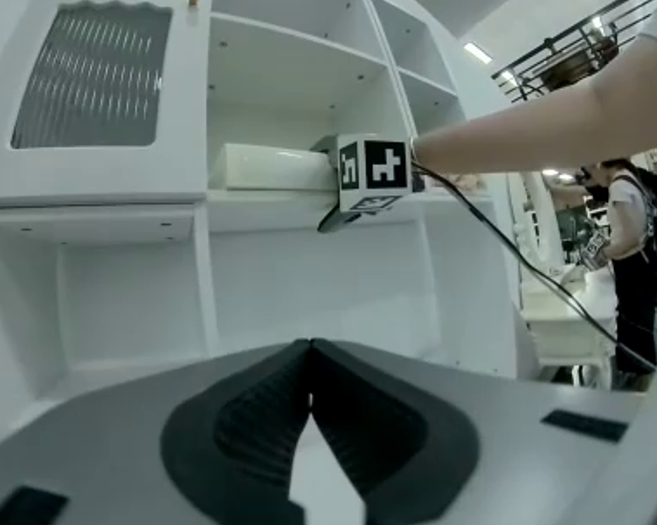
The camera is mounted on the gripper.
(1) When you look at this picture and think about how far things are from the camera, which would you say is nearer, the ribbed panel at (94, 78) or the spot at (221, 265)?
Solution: ribbed panel at (94, 78)
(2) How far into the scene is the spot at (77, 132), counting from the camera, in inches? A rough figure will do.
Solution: 7
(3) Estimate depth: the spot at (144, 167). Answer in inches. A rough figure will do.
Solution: 9
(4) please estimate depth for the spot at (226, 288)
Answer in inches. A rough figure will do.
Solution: 20
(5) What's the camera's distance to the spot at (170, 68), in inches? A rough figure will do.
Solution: 9
